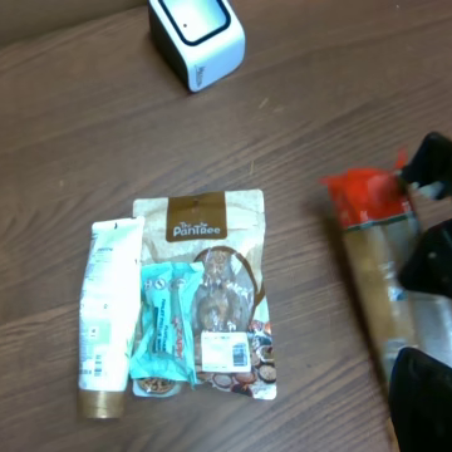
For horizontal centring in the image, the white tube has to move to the right.
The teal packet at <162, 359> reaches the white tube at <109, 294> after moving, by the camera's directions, 0.058 m left, 0.063 m up and 0.025 m forward.
